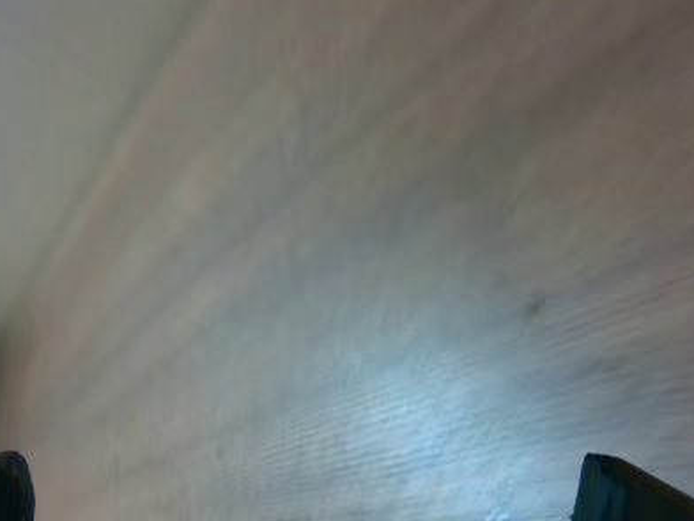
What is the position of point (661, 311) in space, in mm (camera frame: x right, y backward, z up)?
(76, -143, -12)

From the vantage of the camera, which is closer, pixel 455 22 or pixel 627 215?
pixel 627 215

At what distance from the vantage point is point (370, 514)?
201 mm

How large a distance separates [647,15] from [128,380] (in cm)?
37.9

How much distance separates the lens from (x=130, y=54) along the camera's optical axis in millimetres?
488

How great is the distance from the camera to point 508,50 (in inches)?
7.76

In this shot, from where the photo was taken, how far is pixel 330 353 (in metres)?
0.237

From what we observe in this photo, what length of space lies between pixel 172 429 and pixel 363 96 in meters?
0.223

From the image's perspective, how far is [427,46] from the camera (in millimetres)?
228

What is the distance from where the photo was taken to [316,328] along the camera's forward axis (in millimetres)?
248

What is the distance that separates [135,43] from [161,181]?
0.448 ft

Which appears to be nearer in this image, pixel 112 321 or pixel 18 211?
pixel 112 321

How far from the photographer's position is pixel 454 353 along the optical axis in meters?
0.189

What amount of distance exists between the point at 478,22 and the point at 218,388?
0.214 metres

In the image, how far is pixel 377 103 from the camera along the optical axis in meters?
0.246

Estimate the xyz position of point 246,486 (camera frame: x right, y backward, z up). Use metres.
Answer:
(-0.047, -0.265, -0.106)

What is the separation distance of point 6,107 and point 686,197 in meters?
0.559

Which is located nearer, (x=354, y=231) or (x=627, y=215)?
(x=627, y=215)

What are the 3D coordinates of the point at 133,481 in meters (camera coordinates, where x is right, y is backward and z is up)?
(-0.141, -0.367, -0.146)

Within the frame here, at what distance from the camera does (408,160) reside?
22.4cm

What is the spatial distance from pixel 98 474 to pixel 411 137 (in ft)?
1.172

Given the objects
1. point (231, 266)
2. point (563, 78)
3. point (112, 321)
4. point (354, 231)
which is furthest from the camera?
point (112, 321)

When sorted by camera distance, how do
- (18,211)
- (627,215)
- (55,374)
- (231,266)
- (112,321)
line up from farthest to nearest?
(18,211) → (55,374) → (112,321) → (231,266) → (627,215)
